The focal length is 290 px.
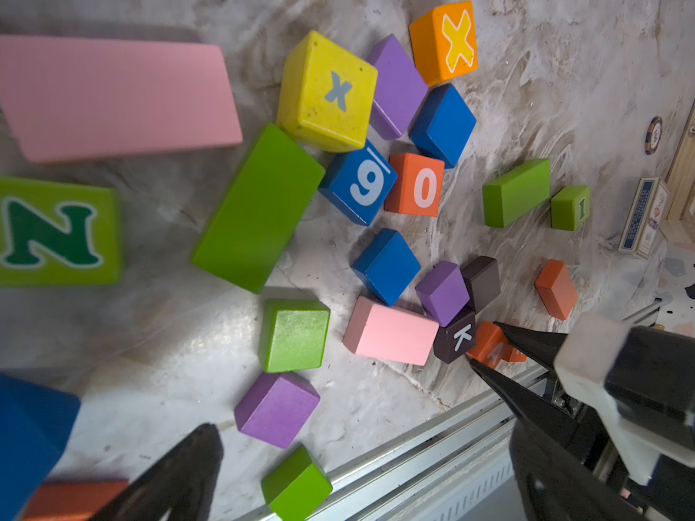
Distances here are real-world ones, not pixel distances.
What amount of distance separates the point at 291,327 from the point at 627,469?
18.9 centimetres

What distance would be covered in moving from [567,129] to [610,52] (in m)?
0.08

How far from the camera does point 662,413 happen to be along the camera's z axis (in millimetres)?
99

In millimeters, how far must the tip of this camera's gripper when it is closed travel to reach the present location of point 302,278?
80

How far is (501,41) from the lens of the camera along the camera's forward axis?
0.19 m

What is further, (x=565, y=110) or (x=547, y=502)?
(x=565, y=110)

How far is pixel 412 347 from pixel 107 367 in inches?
5.94

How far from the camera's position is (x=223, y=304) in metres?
0.14

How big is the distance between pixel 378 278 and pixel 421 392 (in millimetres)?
114

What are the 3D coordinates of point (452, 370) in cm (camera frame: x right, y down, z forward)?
(8.7, 8.5, 23.4)

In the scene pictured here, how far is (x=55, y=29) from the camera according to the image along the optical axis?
9.8 cm

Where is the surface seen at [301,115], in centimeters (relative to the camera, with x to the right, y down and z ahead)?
(-1.6, -4.9, 10.8)

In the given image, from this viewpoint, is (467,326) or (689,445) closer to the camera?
(689,445)

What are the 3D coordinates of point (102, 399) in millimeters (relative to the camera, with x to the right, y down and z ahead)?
(-99, 53, 123)

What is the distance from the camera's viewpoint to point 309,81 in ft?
0.35

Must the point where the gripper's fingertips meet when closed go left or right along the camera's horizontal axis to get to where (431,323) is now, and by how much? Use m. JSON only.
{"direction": "right", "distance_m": 0.049}

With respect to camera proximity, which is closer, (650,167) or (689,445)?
(689,445)

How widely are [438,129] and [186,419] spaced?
7.31 inches

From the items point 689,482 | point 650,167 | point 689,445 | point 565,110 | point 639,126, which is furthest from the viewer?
point 650,167

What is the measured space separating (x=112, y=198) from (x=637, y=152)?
484 millimetres

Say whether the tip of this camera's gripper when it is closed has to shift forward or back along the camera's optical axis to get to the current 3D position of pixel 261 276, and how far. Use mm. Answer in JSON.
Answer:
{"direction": "forward", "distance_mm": 34}

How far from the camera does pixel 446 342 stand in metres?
0.20

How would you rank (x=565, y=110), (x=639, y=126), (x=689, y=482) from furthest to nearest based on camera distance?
(x=639, y=126) > (x=565, y=110) > (x=689, y=482)

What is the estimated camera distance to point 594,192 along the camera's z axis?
11.53 inches

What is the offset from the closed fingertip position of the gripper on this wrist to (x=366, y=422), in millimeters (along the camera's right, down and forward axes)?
(7, 52, 105)

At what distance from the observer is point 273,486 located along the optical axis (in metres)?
0.16

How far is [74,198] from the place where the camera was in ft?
0.30
